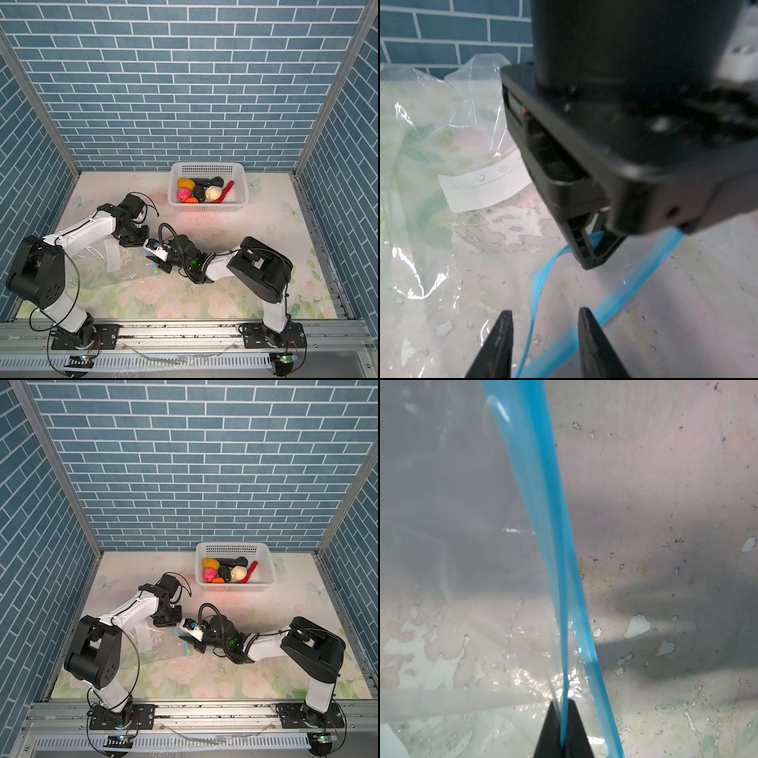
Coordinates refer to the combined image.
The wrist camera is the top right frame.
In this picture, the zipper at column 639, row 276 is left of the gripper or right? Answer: right
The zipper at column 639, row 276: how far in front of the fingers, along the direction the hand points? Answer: around 8.5 cm
